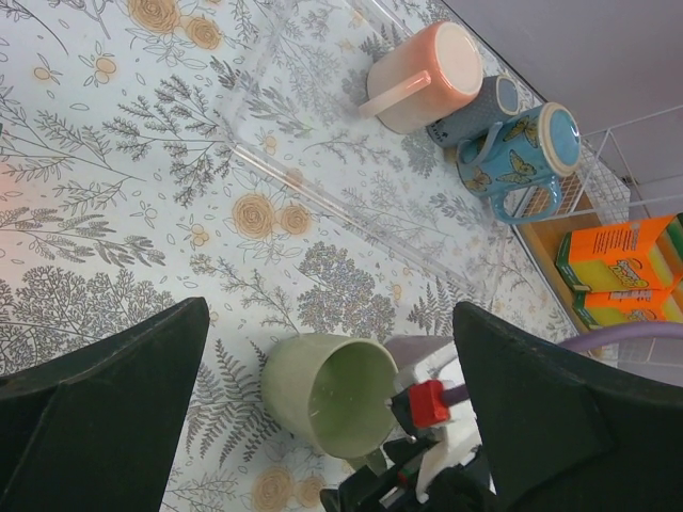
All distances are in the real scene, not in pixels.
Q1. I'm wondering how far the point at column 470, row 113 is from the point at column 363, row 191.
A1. 0.148 meters

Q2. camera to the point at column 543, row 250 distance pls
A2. 0.605 meters

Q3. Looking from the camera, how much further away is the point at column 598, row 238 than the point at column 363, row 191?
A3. 0.152 meters

